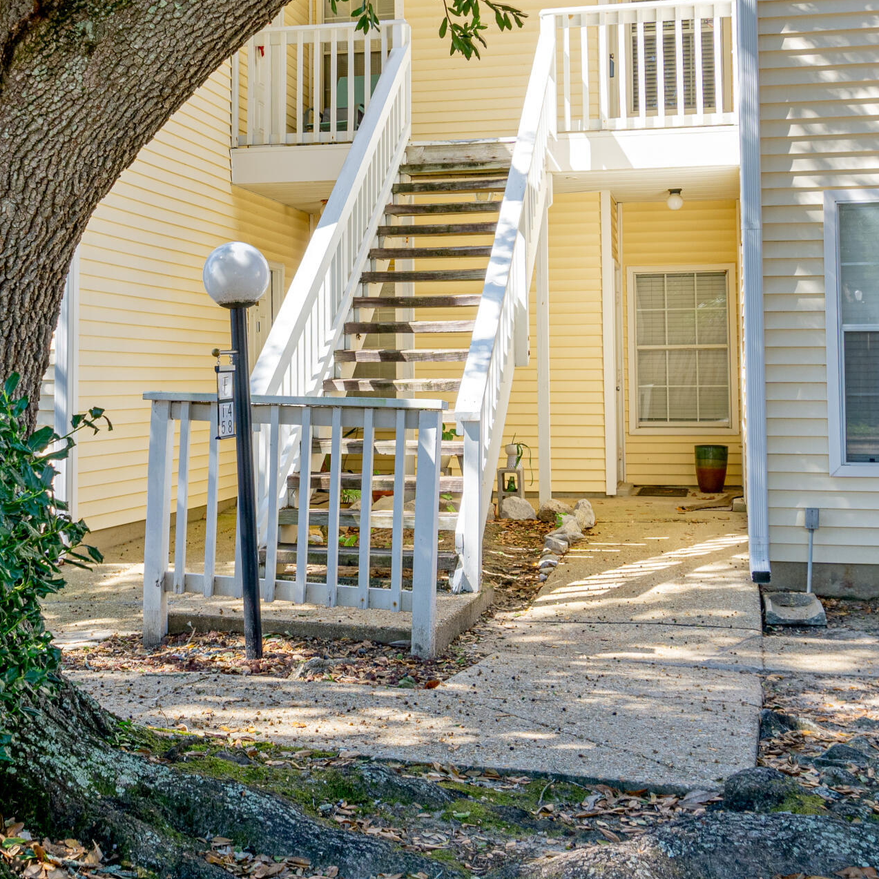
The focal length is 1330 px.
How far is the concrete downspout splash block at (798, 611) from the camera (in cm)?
713.3
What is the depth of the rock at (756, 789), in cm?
384.2
